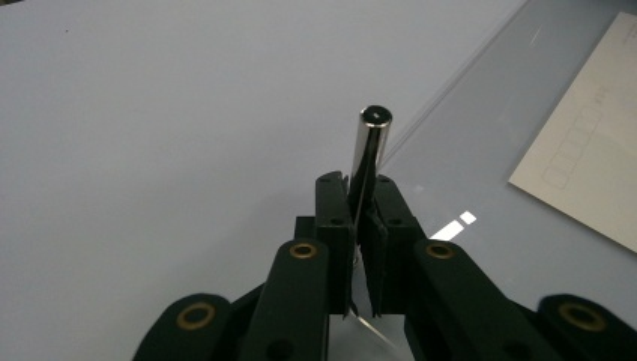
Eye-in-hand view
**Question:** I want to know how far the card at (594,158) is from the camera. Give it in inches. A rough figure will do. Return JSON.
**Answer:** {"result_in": 6}

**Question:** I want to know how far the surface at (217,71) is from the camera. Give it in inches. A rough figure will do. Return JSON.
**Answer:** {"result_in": 7}

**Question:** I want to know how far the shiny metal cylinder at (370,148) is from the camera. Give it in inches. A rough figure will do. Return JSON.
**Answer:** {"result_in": 3}

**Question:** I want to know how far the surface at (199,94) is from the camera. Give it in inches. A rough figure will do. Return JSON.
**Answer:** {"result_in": 7}

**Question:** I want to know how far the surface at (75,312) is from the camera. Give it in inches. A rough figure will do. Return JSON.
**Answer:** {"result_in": 4}

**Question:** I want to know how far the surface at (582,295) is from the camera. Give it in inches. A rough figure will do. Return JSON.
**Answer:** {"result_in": 4}

